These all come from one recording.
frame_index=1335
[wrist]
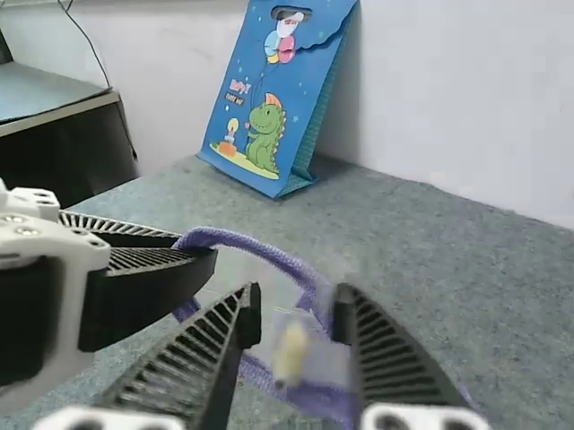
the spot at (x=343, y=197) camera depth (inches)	21
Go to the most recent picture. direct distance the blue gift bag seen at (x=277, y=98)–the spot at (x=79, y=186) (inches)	46
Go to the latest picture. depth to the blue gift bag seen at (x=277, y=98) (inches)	22
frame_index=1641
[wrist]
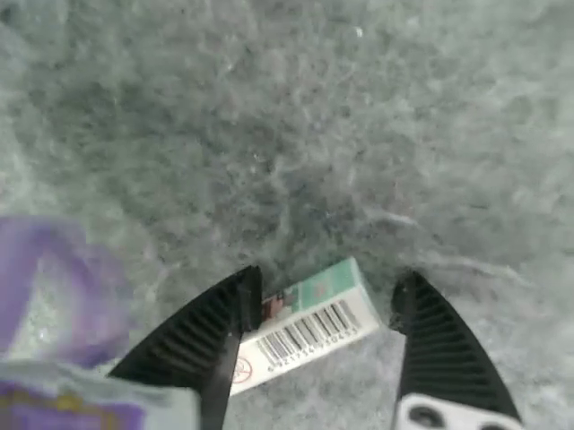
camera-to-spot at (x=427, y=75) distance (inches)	4
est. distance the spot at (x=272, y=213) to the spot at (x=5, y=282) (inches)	3
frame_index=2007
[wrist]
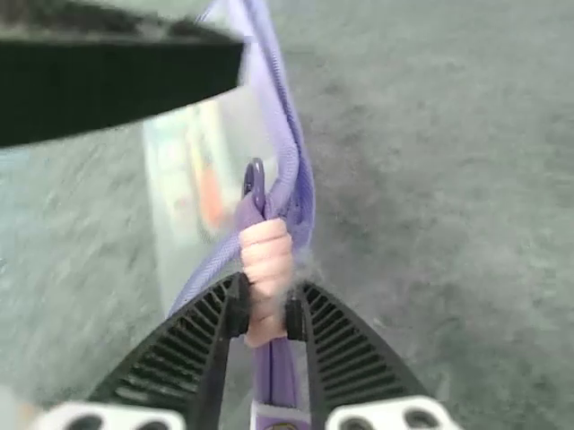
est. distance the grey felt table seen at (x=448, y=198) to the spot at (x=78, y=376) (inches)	10
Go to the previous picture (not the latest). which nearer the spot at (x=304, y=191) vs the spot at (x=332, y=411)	spot at (x=304, y=191)
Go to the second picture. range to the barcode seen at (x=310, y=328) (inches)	4
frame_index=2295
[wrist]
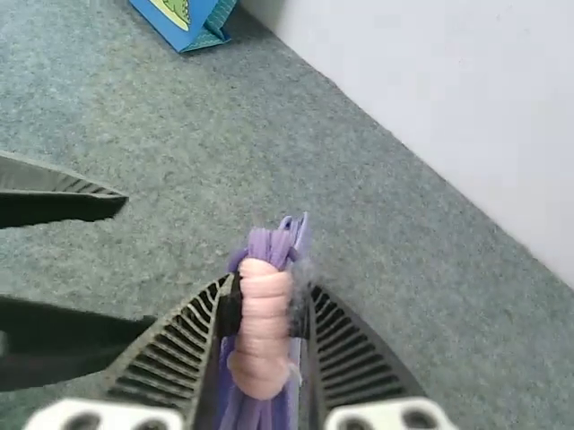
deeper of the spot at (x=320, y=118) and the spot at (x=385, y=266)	spot at (x=320, y=118)
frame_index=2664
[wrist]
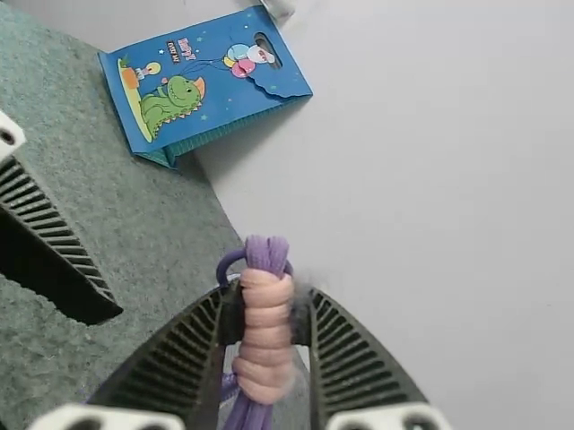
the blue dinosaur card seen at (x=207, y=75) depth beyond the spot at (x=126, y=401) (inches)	21
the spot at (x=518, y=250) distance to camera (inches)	18
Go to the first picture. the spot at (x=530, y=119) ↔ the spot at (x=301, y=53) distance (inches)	11
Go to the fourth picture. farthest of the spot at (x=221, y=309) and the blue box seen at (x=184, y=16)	blue box seen at (x=184, y=16)
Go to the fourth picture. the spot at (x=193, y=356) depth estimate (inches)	4
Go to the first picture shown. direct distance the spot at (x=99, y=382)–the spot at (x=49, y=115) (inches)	40
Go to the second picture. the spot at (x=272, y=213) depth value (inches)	5
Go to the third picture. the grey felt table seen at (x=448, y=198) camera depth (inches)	10
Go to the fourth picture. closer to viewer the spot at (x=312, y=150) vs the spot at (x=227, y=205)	spot at (x=227, y=205)
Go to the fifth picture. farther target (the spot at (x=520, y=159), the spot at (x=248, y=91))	spot at (x=248, y=91)
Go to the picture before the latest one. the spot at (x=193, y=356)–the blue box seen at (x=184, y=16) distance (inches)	20
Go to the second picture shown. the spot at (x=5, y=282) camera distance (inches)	5
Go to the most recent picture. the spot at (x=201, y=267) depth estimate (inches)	20
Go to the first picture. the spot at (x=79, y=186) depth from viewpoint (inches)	57
